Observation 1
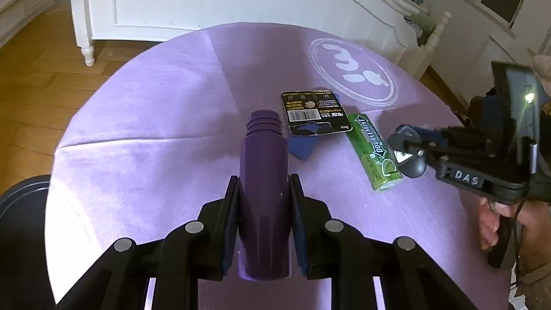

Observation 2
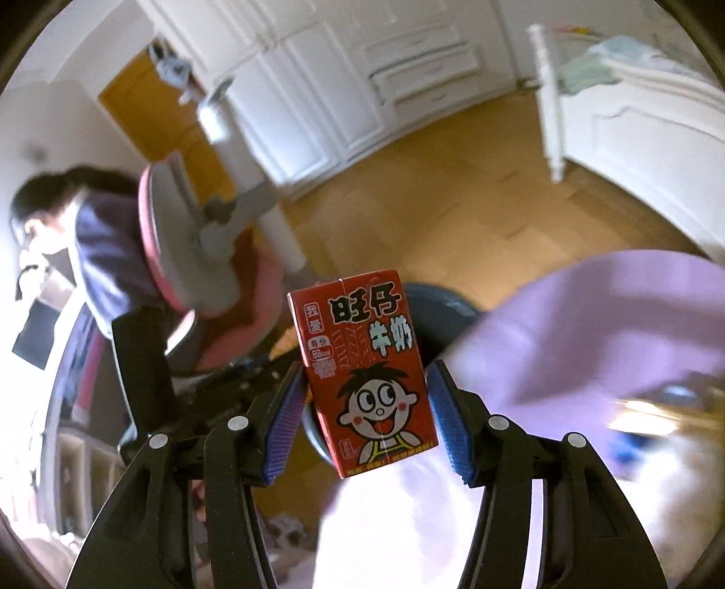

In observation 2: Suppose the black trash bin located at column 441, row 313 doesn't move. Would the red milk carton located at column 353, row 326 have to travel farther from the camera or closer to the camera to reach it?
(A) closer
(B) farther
B

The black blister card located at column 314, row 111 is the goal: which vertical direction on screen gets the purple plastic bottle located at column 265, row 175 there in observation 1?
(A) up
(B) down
A

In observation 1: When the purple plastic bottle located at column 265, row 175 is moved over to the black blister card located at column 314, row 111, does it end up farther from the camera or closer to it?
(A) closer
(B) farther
B

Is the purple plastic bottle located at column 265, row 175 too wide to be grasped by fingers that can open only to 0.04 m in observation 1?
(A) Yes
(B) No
B

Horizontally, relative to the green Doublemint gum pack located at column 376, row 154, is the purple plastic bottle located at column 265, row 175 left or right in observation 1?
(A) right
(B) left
B

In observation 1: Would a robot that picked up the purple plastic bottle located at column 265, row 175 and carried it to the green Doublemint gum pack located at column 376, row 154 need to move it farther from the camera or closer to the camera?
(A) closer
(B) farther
B

